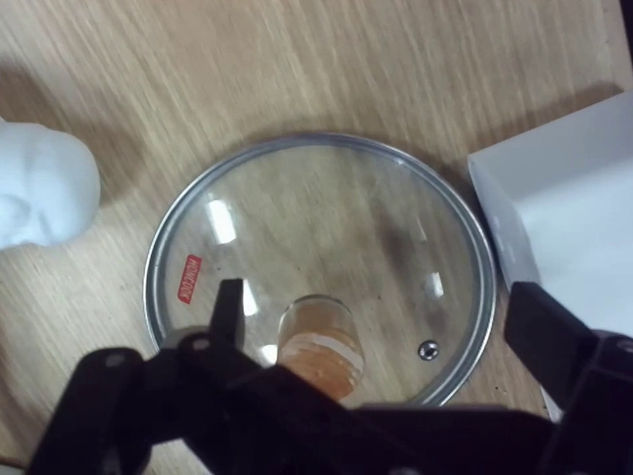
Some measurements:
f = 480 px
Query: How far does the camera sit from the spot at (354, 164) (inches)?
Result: It's about 9.2 inches away.
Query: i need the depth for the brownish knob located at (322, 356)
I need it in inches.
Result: About 7.8 inches.
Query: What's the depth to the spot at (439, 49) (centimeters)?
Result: Close to 22.0 centimeters.
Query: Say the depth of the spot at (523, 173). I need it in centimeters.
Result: 18.8 centimeters from the camera.
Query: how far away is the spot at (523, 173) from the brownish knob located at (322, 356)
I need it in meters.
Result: Somewhere around 0.106 meters.
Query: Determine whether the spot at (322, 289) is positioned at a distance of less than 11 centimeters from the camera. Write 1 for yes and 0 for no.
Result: 0
